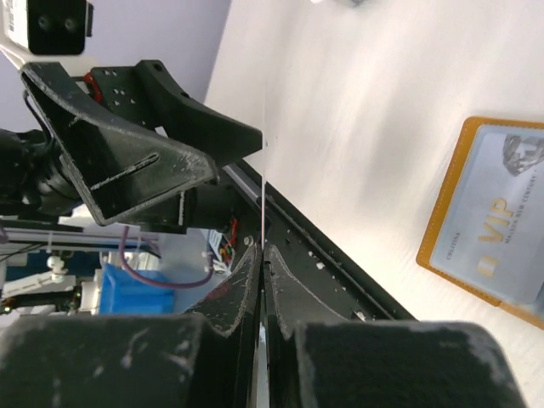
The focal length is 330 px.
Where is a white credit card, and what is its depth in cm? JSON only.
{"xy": [490, 241], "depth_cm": 18.9}
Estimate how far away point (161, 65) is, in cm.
26.7
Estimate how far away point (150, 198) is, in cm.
19.3
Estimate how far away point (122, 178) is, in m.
0.197
